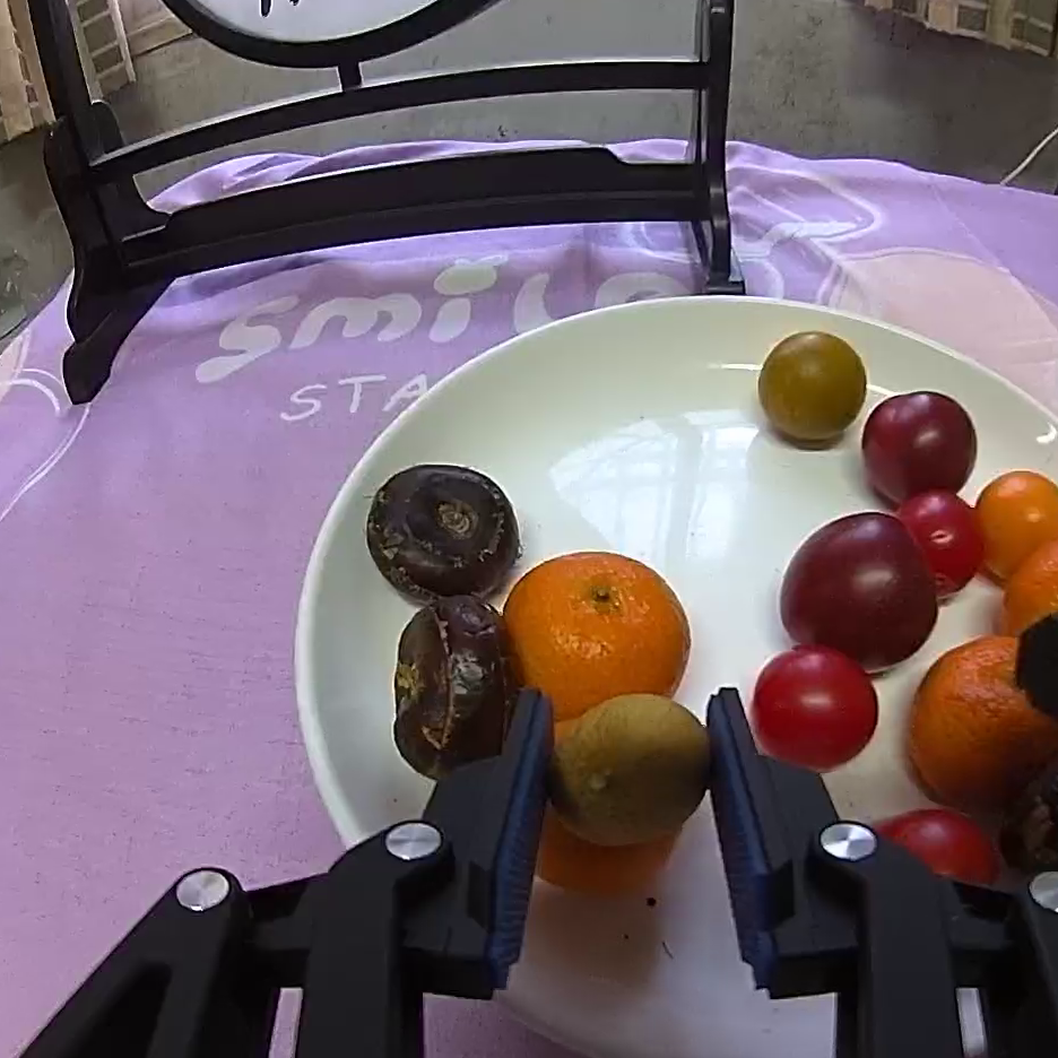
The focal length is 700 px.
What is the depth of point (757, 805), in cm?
8.7
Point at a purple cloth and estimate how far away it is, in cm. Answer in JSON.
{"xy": [48, 712], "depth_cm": 17.1}
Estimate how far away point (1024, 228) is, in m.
0.36
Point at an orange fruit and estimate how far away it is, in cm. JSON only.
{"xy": [593, 625], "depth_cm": 15.2}
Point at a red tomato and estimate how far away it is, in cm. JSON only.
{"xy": [814, 702], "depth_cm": 15.0}
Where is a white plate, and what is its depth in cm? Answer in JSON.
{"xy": [619, 431], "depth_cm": 24.3}
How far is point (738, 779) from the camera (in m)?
0.10
